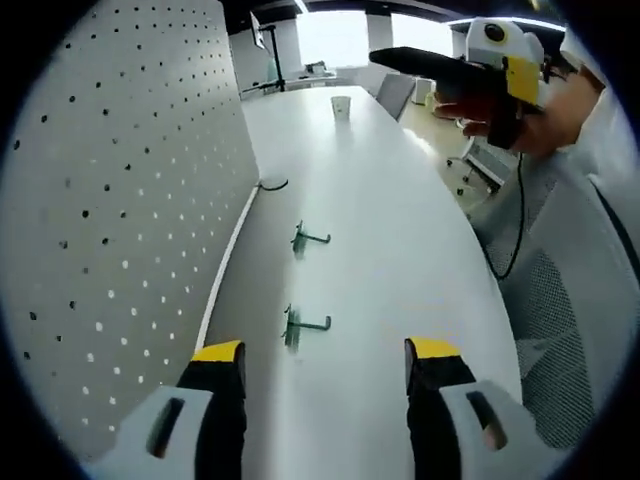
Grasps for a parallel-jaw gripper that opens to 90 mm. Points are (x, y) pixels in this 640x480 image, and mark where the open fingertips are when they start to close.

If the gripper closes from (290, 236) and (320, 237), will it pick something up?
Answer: Yes

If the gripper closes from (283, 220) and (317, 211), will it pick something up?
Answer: No

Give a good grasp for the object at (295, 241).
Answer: [[282, 242], [320, 231]]

